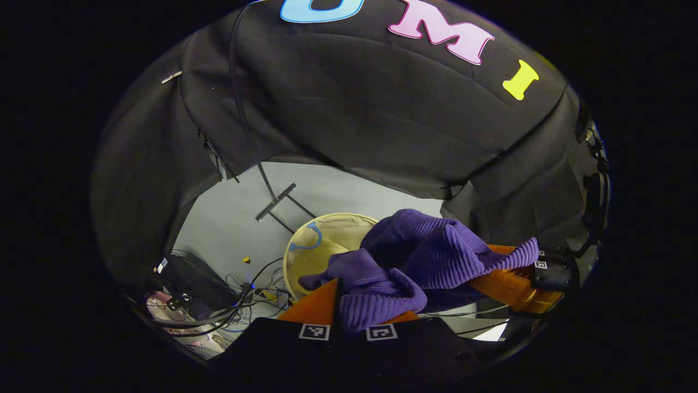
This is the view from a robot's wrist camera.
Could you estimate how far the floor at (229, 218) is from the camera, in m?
0.883 metres.
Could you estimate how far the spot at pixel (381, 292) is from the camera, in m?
0.104 metres.
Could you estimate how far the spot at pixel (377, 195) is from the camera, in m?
1.102 metres.
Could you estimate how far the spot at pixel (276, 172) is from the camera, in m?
1.093 metres.
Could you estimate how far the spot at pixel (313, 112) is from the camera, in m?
0.678 metres.
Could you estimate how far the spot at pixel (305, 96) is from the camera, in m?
0.596 metres.
